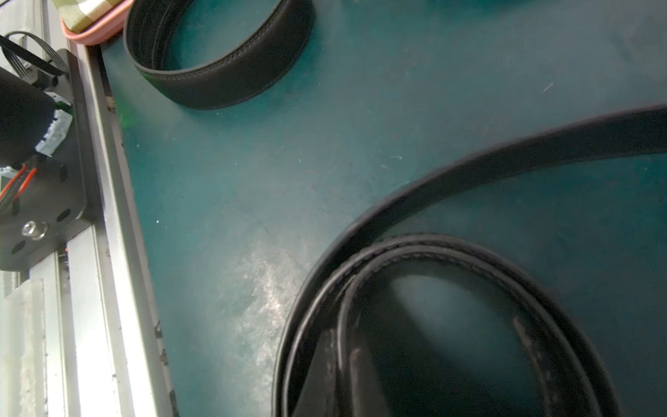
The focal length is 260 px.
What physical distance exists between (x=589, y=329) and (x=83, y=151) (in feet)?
1.030

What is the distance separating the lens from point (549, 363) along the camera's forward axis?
0.098 metres

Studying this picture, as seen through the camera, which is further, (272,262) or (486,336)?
(272,262)

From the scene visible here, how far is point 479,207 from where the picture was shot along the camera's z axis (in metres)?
0.127

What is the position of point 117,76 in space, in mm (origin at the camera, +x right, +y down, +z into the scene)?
(-198, -113, 231)

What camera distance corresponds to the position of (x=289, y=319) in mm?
116

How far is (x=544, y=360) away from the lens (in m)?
0.099

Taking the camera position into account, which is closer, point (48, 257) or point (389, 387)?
point (389, 387)

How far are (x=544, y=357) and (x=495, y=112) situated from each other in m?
0.112

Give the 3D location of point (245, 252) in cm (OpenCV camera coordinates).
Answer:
(-5.0, 2.3, 14.8)

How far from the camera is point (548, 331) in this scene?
0.318 feet

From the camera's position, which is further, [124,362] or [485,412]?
[124,362]

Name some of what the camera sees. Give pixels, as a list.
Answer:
- half-coiled belt (478,162)

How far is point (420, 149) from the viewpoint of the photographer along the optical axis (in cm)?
14.4

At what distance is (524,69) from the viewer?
0.145 m

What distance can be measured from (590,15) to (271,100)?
7.94 inches

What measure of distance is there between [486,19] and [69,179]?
0.303 m

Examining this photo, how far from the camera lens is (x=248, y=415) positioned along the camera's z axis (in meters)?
0.121
